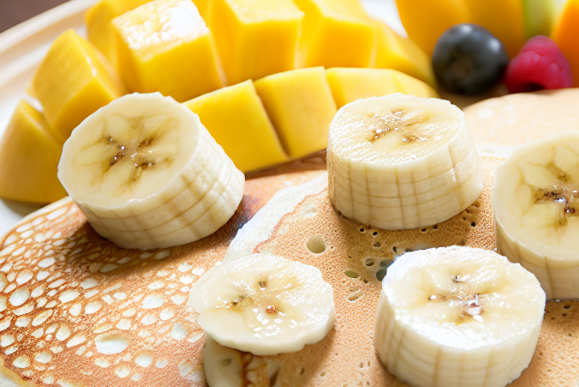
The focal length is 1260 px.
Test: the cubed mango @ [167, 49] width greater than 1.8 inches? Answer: No.
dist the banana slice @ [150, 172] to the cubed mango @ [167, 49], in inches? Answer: 1.6 inches.
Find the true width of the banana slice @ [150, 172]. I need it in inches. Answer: 1.3 inches.
